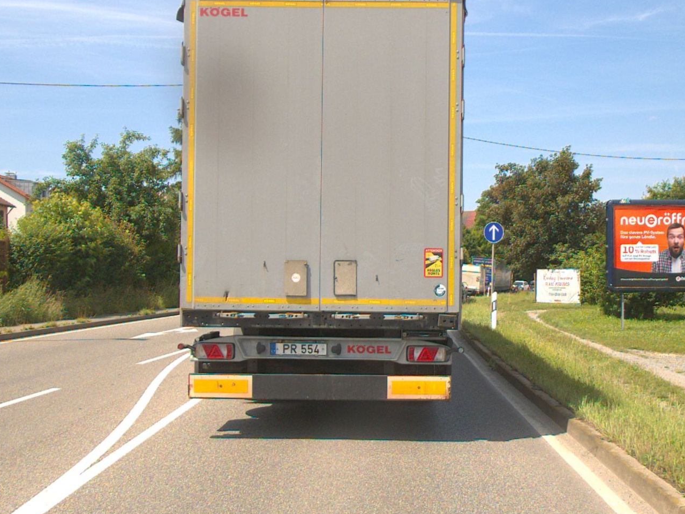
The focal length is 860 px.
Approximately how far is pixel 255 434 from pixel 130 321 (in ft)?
57.3

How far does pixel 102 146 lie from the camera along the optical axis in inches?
1336

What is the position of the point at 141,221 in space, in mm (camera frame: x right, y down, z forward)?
(-7290, -1234, 31796)

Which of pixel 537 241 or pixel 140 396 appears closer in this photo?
pixel 140 396

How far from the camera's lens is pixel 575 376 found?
11.2 m

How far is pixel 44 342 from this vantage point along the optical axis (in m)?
17.8

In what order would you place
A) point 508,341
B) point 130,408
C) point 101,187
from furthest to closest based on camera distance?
point 101,187 → point 508,341 → point 130,408

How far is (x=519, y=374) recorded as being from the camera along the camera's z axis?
1199cm

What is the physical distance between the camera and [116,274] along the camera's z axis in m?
28.5

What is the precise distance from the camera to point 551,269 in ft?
154

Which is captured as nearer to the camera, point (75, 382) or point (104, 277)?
point (75, 382)

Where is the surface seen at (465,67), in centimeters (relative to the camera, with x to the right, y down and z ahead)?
(109, -161, 766)

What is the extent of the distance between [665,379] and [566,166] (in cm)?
3670

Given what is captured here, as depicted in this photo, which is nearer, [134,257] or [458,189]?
[458,189]

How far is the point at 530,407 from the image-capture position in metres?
9.86

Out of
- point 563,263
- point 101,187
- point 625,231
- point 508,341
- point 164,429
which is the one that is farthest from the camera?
point 563,263

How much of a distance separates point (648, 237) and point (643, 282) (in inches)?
54.9

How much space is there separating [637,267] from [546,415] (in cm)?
1984

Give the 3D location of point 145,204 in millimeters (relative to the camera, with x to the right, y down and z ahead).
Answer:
(-7239, -1847, 32206)

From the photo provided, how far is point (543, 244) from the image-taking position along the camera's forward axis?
50.2m

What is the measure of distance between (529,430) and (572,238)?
43.3m

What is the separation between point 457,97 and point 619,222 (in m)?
21.5

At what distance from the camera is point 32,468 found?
6644mm
